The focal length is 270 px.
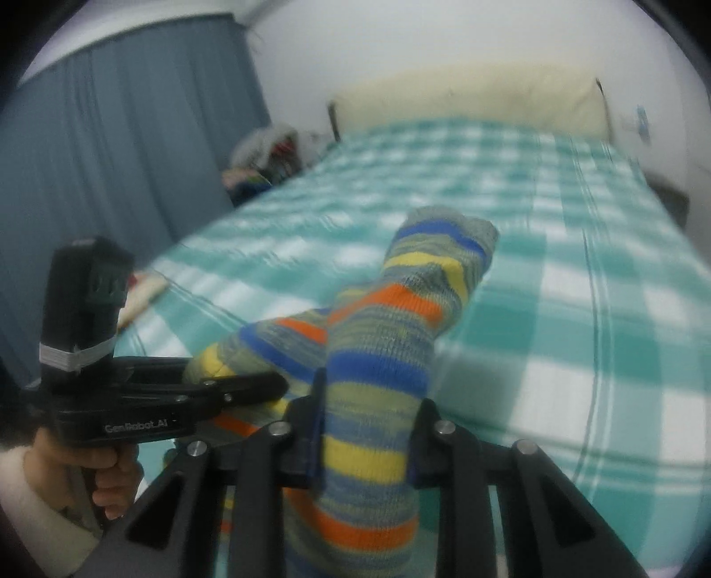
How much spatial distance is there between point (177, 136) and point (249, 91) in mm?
824

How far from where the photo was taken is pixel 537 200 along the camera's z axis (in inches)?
19.92

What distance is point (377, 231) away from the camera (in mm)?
533

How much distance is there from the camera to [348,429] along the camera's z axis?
0.076m

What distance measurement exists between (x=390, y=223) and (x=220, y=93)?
2.243 meters

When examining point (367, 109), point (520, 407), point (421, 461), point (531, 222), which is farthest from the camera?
point (367, 109)

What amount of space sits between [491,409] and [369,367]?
157 millimetres

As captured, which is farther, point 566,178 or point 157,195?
point 157,195

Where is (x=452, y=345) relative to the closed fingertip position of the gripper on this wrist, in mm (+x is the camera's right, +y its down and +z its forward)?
(89, 4, 122)

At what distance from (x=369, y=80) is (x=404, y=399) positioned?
1.866m

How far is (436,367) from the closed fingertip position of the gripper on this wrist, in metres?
0.131

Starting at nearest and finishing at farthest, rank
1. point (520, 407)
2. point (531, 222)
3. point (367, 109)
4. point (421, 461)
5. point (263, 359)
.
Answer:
point (421, 461)
point (263, 359)
point (520, 407)
point (531, 222)
point (367, 109)

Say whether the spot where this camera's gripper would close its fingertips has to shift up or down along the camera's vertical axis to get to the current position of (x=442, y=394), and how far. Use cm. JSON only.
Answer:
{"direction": "down", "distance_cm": 4.0}

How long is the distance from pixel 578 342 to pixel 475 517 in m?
0.246

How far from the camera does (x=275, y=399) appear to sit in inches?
5.56

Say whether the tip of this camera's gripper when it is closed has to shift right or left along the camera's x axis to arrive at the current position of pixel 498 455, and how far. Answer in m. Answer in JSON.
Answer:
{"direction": "right", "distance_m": 0.041}

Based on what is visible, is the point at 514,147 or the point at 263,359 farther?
the point at 514,147

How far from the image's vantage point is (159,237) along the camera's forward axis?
1487mm

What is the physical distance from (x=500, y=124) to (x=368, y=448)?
4.587 ft

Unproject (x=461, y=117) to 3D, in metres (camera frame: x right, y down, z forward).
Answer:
(0.504, -0.925, 1.033)

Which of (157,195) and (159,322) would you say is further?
(157,195)

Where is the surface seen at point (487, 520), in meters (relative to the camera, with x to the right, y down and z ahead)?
(0.028, 0.047, 0.039)

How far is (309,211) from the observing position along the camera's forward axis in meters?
0.796

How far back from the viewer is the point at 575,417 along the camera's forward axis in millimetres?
150

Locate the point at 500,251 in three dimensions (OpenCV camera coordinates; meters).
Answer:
(0.207, -0.077, 0.353)

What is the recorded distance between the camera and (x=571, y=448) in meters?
0.133

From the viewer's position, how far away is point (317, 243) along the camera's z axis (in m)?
0.551
